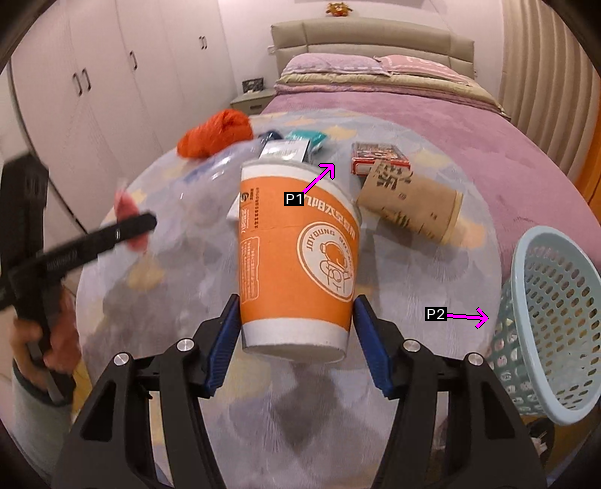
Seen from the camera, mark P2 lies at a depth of 5.3 inches.
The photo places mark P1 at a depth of 11.1 inches.
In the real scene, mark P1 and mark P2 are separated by 9.5 inches, point to point.
